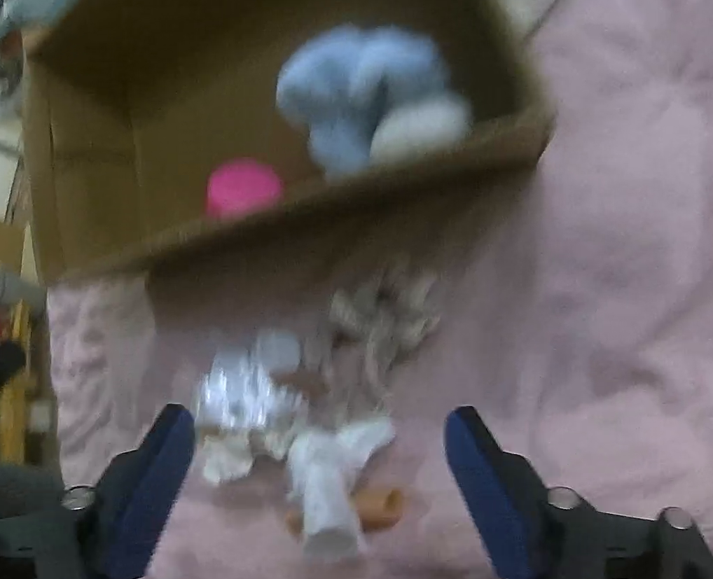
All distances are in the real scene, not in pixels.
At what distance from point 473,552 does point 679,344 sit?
0.12 meters

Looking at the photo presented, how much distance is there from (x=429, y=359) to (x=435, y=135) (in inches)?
3.77

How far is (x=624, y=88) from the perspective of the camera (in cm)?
18.4

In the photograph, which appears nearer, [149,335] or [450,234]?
[450,234]

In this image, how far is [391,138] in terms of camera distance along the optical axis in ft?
0.54

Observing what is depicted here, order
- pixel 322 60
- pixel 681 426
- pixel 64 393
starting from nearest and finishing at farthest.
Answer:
1. pixel 681 426
2. pixel 322 60
3. pixel 64 393

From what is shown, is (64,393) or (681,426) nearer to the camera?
(681,426)

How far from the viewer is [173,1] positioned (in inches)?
8.88

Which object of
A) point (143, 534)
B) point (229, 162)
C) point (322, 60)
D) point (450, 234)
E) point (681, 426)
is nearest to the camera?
point (143, 534)

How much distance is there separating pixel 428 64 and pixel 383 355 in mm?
126

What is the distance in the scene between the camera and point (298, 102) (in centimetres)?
17.6

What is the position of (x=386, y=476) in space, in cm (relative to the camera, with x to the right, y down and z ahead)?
(1.4, 8.4, 18.1)

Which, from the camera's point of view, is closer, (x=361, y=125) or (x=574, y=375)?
(x=574, y=375)

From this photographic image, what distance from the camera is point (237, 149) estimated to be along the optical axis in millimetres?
266

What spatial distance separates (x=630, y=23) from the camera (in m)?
0.18

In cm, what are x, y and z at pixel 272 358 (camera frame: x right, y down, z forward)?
(-4.1, 3.4, 20.6)

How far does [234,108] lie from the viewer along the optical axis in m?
0.27

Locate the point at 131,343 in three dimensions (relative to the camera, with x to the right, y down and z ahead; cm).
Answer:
(-16.1, 3.8, 27.8)

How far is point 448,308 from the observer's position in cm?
19.1

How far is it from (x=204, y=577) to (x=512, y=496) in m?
0.20

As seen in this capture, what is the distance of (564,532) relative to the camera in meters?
0.06

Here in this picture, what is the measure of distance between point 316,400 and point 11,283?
1.67 meters

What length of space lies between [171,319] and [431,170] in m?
0.20
